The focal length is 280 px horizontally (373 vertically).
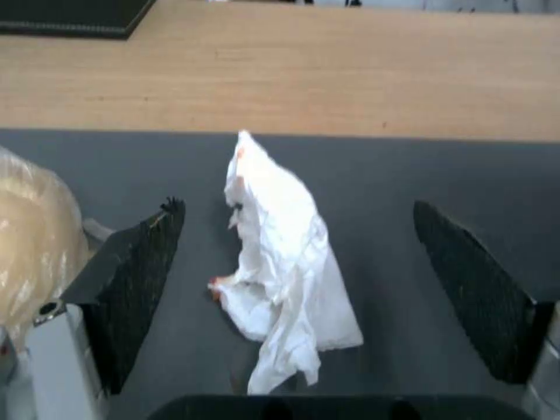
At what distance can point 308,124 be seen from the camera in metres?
0.225

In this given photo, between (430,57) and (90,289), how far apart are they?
36.2 cm

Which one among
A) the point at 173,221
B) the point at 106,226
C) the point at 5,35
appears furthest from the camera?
the point at 5,35

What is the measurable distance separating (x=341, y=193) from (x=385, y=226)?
31 mm

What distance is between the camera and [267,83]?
0.842ft

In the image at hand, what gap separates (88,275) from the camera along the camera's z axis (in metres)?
0.078

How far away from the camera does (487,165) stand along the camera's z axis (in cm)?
21.2

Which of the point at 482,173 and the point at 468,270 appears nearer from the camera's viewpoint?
the point at 468,270

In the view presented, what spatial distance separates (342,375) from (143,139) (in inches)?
6.75

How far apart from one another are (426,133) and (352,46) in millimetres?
132

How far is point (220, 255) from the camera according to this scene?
15.0 cm

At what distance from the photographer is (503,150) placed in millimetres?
225

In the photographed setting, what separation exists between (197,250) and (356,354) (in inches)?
3.46

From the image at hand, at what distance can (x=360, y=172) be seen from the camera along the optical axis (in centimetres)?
19.5

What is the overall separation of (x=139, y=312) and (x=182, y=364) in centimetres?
3.9

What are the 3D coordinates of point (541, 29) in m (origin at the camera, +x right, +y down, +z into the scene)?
(0.377, -0.198, 0.408)

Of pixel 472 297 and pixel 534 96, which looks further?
pixel 534 96

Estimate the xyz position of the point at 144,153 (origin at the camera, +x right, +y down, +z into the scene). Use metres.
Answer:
(-0.093, -0.029, 0.190)

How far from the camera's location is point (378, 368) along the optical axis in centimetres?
12.4

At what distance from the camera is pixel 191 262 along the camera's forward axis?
5.74 inches

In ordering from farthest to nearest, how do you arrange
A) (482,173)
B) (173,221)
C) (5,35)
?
(5,35), (482,173), (173,221)

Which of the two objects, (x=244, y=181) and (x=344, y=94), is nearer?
(x=244, y=181)

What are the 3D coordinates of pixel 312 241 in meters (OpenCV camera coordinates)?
(0.013, 0.010, 0.122)
